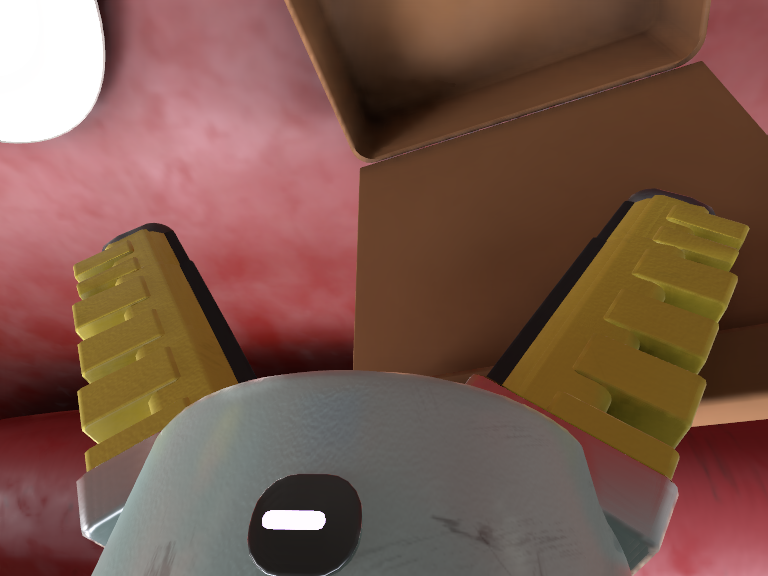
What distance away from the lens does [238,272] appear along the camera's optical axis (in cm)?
35.6

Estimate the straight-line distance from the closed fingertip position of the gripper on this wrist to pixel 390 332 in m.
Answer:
0.052

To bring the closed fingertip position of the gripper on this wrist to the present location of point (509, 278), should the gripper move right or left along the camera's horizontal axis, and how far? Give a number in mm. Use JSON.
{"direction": "right", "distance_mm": 45}

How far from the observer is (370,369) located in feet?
0.514

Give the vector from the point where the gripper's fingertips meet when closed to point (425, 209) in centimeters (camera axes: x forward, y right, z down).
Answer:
(7.4, 1.7, -2.6)

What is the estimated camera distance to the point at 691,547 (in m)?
0.274

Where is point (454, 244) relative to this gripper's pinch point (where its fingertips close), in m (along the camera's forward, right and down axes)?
(0.057, 0.027, -0.008)

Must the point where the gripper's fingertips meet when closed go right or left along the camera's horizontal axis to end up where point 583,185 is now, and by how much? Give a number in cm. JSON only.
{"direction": "right", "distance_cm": 7.7}

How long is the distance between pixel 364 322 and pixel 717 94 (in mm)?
167

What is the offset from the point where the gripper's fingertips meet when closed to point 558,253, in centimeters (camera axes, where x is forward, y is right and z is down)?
(3.7, 6.2, -0.3)

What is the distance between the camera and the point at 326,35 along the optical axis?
210mm

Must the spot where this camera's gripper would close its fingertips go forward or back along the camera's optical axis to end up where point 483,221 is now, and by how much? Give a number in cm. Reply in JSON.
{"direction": "forward", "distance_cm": 5.8}

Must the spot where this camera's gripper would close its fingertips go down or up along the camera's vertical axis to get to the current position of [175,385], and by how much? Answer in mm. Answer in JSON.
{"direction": "down", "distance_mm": 26}

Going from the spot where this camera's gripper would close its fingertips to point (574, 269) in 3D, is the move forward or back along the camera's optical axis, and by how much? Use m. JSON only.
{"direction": "back", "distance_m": 0.034}

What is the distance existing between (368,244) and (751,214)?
0.452ft

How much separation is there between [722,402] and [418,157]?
0.525ft

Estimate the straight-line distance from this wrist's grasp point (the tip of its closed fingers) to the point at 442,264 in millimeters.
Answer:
58

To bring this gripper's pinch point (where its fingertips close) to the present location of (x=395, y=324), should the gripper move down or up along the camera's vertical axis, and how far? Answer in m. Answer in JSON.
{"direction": "down", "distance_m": 0.024}

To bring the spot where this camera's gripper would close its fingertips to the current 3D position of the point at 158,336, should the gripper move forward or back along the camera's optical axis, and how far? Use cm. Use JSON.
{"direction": "back", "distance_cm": 3.8}

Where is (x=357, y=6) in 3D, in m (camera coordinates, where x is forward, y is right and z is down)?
(0.213, -0.013, -0.141)
